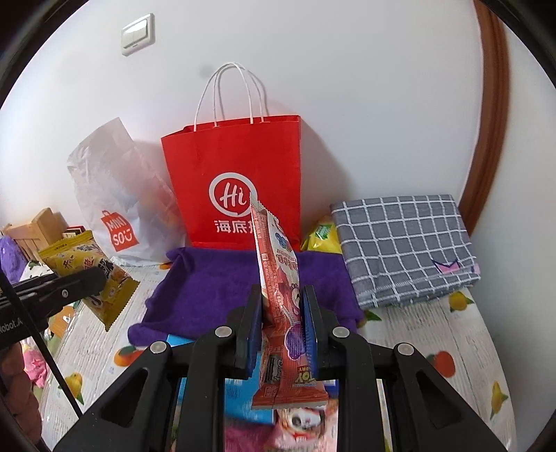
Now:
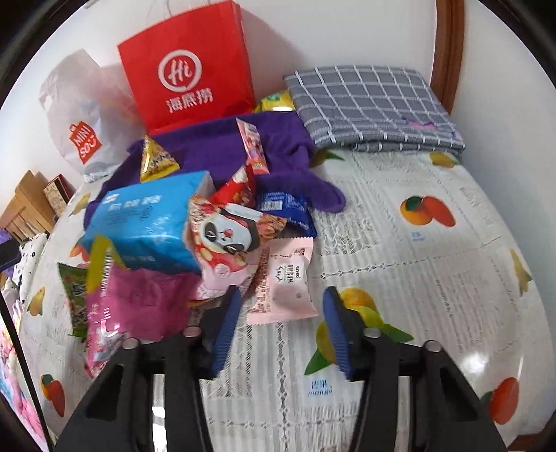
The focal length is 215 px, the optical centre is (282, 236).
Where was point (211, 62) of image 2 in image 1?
[267, 194]
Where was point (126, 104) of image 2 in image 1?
[167, 202]
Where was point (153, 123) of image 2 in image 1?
[196, 235]
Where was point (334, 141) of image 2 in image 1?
[377, 306]
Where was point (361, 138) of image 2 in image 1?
[398, 300]
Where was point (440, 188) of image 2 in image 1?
[451, 339]
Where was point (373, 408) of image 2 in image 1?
on the gripper
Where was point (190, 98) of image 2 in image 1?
[240, 225]
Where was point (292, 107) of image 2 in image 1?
[339, 250]
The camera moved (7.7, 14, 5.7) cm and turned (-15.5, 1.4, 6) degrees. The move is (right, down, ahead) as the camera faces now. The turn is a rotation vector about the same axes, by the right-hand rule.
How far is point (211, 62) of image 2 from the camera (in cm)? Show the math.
Same point in image 1: (267, 194)
Lens distortion: too large to triangulate
Depth: about 25.5 cm
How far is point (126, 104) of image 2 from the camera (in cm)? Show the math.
Same point in image 1: (167, 202)
Lens distortion: too large to triangulate
Depth: about 30.2 cm
